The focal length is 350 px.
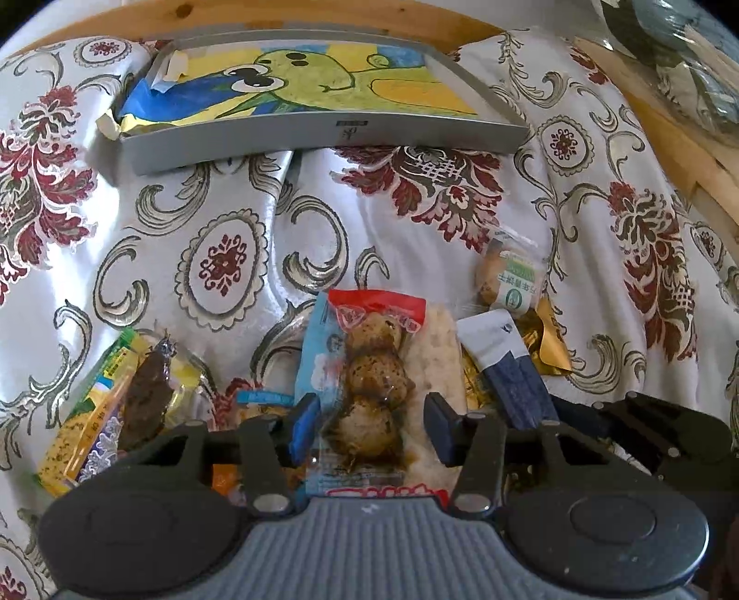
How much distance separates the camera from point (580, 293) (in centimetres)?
25.8

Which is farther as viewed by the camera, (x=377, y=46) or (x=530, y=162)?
(x=377, y=46)

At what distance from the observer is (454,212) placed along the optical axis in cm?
24.4

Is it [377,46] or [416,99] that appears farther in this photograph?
[377,46]

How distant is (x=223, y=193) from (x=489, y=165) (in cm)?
22.6

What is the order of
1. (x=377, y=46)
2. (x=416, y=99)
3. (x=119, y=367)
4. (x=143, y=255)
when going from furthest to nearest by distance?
1. (x=377, y=46)
2. (x=416, y=99)
3. (x=143, y=255)
4. (x=119, y=367)

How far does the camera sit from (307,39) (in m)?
0.323

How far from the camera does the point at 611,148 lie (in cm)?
25.6

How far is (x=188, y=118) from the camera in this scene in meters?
0.225

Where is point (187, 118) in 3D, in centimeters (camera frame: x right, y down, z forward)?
(-16.0, -17.4, 22.4)

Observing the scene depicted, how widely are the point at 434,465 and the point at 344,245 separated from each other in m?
0.137

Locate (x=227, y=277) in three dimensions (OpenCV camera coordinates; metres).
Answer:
(-0.083, -0.025, 0.182)

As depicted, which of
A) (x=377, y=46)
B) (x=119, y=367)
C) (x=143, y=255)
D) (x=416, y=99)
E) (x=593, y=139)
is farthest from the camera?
(x=377, y=46)

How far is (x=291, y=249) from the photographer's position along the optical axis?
200mm

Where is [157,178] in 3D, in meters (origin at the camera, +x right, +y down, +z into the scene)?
(-0.163, -0.108, 0.205)

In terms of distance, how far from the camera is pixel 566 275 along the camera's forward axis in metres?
0.268

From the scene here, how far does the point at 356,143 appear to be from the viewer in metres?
0.240

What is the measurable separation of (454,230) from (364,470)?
0.180 meters

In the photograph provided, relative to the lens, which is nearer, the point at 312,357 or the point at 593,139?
the point at 312,357

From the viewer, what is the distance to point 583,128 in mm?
268

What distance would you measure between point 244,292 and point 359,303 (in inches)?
2.56

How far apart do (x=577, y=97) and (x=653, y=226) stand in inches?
6.66
